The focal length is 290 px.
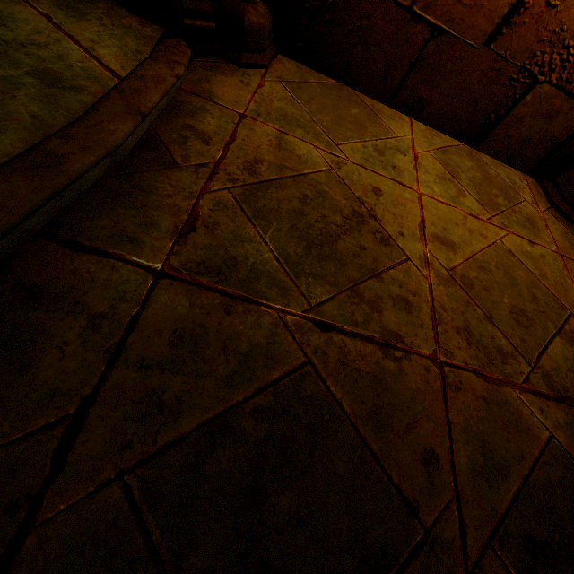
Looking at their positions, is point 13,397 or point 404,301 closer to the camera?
point 13,397

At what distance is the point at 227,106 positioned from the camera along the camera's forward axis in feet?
5.17

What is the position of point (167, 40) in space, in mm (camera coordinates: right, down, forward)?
(-643, -1322, 1541)

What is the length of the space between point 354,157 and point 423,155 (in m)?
0.66

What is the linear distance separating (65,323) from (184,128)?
1.04 metres

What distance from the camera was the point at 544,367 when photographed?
137cm

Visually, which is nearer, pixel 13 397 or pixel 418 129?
pixel 13 397

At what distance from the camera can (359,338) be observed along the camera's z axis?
3.64 feet

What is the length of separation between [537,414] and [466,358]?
367mm

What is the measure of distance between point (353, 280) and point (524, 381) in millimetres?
891

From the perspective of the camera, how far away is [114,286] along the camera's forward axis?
909 mm

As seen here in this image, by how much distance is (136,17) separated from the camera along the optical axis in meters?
1.60

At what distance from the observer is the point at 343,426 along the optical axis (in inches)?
36.4

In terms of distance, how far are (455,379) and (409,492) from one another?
1.59ft

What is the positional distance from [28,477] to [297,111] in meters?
2.01

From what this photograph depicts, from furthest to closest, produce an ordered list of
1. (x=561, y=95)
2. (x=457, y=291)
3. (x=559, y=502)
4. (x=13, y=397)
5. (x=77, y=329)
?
1. (x=561, y=95)
2. (x=457, y=291)
3. (x=559, y=502)
4. (x=77, y=329)
5. (x=13, y=397)

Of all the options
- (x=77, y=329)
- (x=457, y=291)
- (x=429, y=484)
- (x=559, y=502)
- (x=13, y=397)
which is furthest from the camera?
(x=457, y=291)

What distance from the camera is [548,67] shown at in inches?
75.1

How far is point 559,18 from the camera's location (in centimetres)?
172

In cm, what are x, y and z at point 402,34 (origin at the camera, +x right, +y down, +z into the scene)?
(76, -167, 190)

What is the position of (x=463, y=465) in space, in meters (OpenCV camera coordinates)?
(0.61, 0.62, 0.99)

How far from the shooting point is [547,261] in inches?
73.9

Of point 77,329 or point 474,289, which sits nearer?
point 77,329
